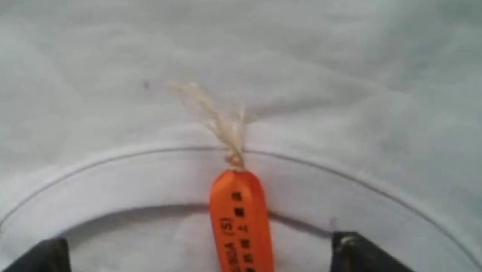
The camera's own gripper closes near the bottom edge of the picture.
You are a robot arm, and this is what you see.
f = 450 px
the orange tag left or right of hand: right
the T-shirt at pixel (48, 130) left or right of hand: left
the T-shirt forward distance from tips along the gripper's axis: 5.1 cm
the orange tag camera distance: 13.2 cm
